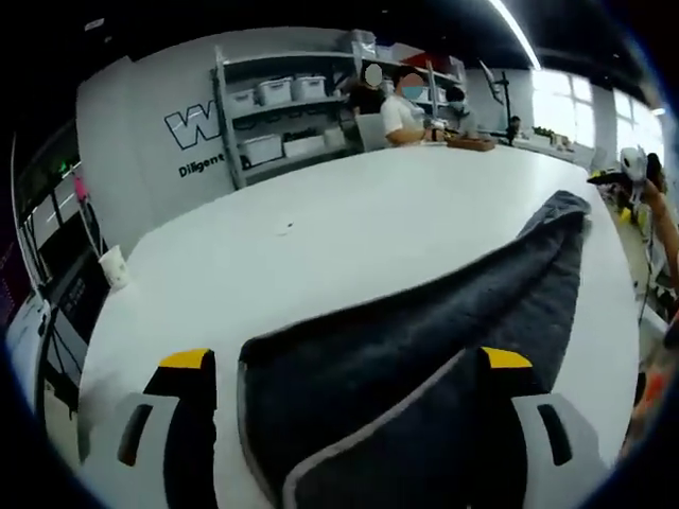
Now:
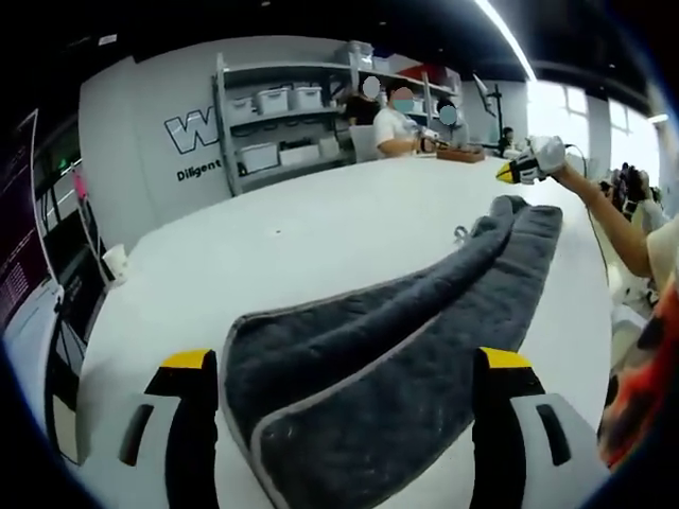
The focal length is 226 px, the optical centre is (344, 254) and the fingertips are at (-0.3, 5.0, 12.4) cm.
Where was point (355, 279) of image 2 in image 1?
[376, 285]
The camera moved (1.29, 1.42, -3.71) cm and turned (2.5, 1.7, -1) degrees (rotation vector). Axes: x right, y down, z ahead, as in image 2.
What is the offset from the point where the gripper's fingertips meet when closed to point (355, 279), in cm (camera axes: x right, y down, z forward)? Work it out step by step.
Match in image 1: (376, 285)
Lens distortion: small
Corrected for the turn = (376, 285) rotated by (-2.5, -1.7, 1) degrees = (369, 295)
Parallax in y = 295 - 279 = 16 px
Pixels from centre = 295 - 254 = 41 px
Depth = (focal length * move down - pixels from centre * move ahead) / parallax = (226 * 1.42 - 41 * (-3.71)) / 16 = (320.92 - (-152.11)) / 16 = 473.03 / 16 = 29.6 cm
Right of the camera = (x - centre x) * depth / focal length = (355 - 344) * 29.6 / 226 = 1.4 cm
Down from the camera = (y - centre y) * depth / focal length = (279 - 254) * 29.6 / 226 = 3.3 cm
From the fingertips = (right, down, depth) - fingertips = (1.4, 3.3, 29.6) - (-0.3, 5.0, 12.4) = (1.7, -1.7, 17.2) cm
Would closing now pinch that exact spot? no
